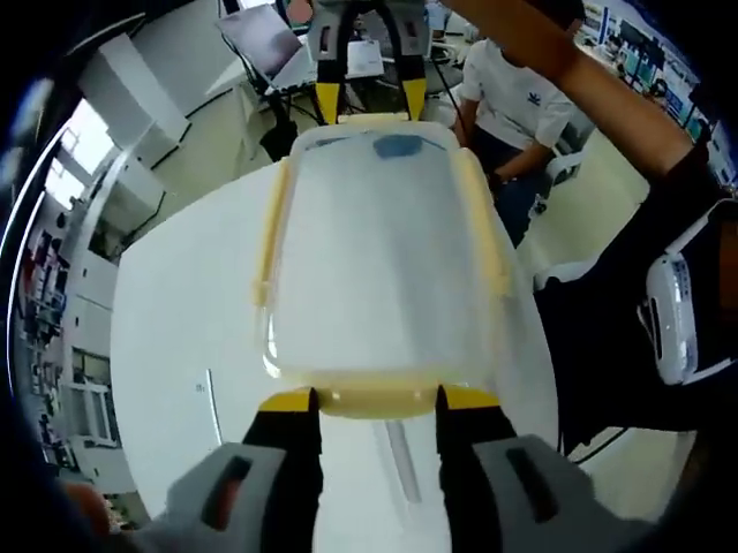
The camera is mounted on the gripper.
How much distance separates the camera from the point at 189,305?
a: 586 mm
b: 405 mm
b: 405 mm
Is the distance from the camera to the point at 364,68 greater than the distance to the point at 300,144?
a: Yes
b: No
a: Yes
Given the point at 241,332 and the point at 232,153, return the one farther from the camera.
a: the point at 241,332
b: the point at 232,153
b: the point at 232,153
